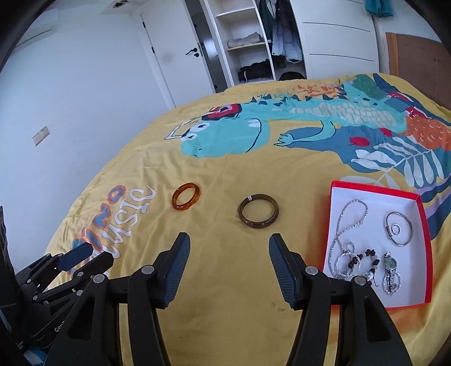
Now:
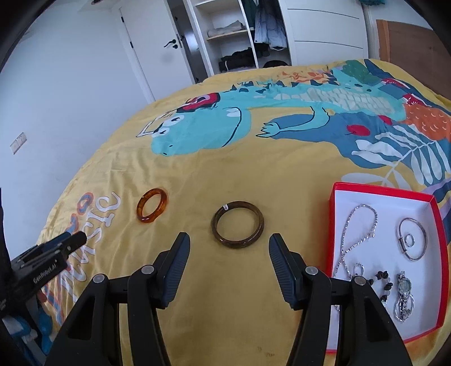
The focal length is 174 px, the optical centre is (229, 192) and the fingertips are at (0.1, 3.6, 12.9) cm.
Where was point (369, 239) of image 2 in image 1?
[360, 225]
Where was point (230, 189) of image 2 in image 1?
[252, 185]
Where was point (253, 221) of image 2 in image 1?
[271, 209]
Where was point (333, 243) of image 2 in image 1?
[328, 227]
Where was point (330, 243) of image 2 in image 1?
[327, 226]
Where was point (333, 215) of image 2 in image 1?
[330, 206]
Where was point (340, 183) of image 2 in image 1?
[337, 182]
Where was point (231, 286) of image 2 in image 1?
[252, 255]
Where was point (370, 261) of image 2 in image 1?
[360, 241]
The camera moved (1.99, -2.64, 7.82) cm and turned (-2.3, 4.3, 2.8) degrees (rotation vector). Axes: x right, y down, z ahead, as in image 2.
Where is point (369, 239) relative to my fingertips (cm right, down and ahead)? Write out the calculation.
Same point in image 1: (360, 225)
Lens distortion: too large to triangulate
Estimated depth ≈ 16.9 cm
Right of the camera ≈ 18.6 cm
Down from the camera ≈ 6.3 cm
Offset = (right, down, depth) - fingertips = (18.6, 6.3, 16.9) - (0.1, 3.6, 12.9) = (18.5, 2.7, 4.0) cm
Would closing now pinch that exact spot? no
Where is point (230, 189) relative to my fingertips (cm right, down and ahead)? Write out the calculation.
Same point in image 1: (252, 185)
Lens distortion: small
Without the rotation = (252, 185) rotated by (2.3, -4.3, -2.8) degrees = (238, 177)
Parallax in y = 177 - 189 = -12 px
Pixels from centre = 177 - 192 = -15 px
Depth = (focal length × move down - pixels from centre × move ahead) / parallax = (174 × (-2.64) - (-15) × 7.82) / (-12) = (-459.36 - (-117.3)) / (-12) = -342.06 / (-12) = 28.5 cm
Right of the camera = (x - centre x) × depth / focal length = (230 - 229) × 28.5 / 174 = 0.2 cm
Down from the camera = (y - centre y) × depth / focal length = (189 - 192) × 28.5 / 174 = -0.5 cm
Offset = (right, down, depth) - fingertips = (0.2, -0.5, 28.5) - (0.1, 3.6, 12.9) = (0.1, -4.1, 15.6) cm
Would closing now pinch that exact spot? no
